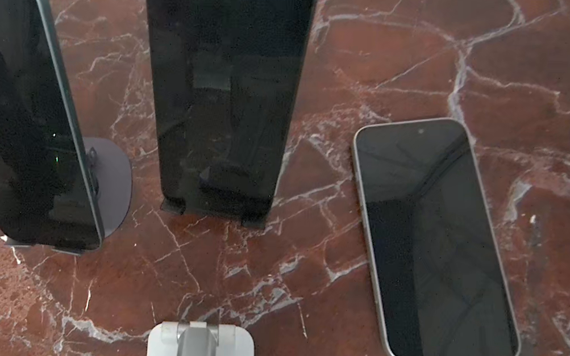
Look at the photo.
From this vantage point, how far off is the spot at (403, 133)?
12 inches
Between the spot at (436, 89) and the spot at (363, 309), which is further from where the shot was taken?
the spot at (436, 89)
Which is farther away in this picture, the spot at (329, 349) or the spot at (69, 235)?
the spot at (329, 349)
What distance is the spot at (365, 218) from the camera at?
11 inches
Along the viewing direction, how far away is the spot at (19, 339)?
8 inches
